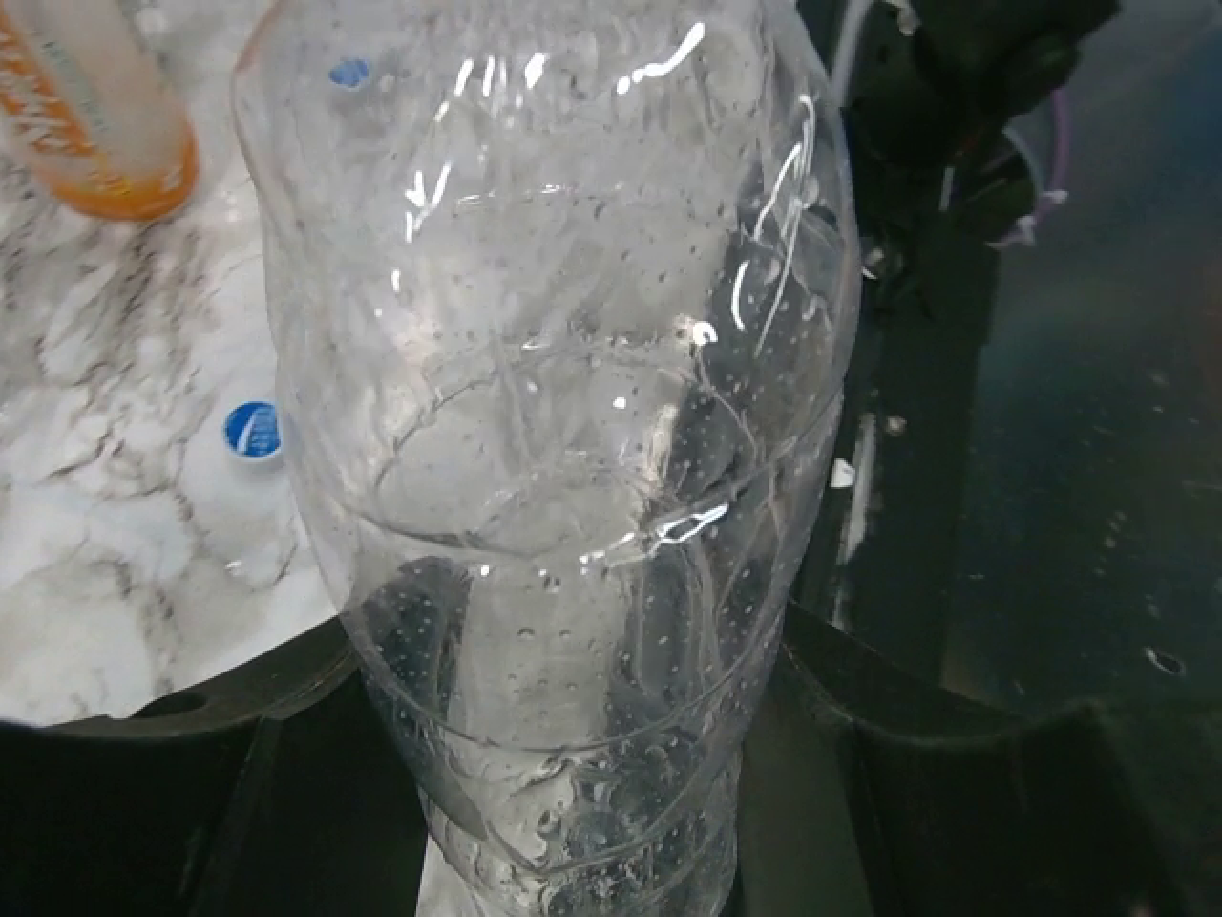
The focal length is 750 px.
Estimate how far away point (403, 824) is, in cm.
11.0
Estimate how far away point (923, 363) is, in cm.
41.6
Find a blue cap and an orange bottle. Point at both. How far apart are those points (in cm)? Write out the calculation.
Blue cap: pixel (252, 434), depth: about 32.2 cm
Orange bottle: pixel (96, 119), depth: about 27.1 cm
Difference across the image: about 11.8 cm
Depth difference = 32.2 - 27.1 = 5.1 cm
Distance = sqrt(difference across the image^2 + depth difference^2) = sqrt(11.8^2 + 5.1^2) = 12.9 cm
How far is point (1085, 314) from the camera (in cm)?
45.8
